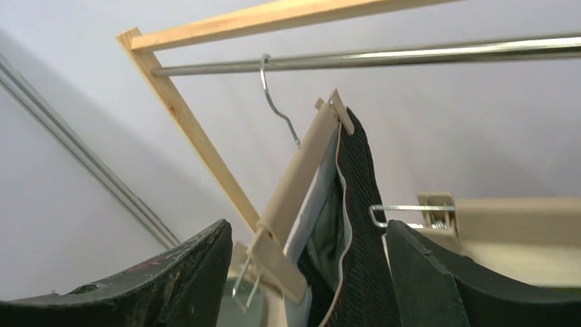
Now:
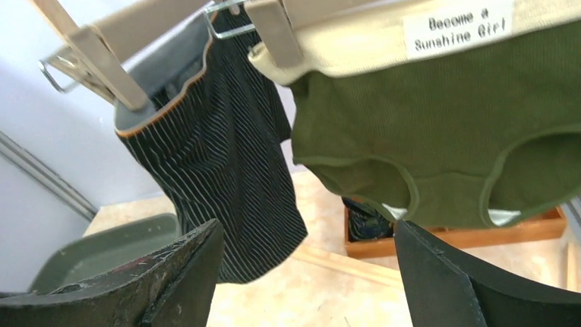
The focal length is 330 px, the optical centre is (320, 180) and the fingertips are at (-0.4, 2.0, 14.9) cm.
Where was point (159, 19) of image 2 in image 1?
[304, 182]
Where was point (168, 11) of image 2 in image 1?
[309, 169]
